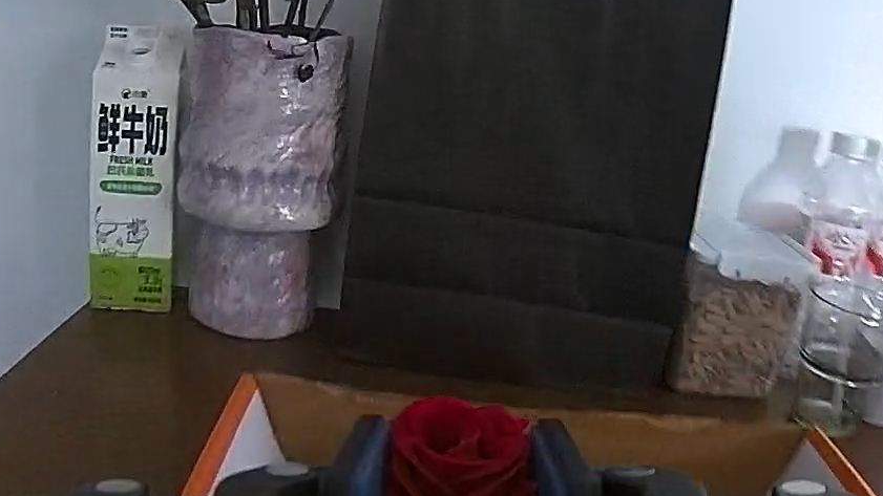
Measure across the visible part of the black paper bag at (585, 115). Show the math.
Real span: about 25.1 cm
Opposite edges: (370, 80), (707, 135)
Span in the image = sqrt((707 - 370)^2 + (135 - 80)^2) = 341 px
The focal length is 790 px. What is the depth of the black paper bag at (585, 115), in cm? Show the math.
Depth = focal length * real span / span in the image = 790 * 25.1 / 341 = 58.1 cm
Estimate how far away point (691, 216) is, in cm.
57.0
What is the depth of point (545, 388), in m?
0.613
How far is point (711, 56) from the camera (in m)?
0.537
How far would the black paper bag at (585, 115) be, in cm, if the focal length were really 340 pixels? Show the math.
Depth = focal length * real span / span in the image = 340 * 25.1 / 341 = 25.0 cm
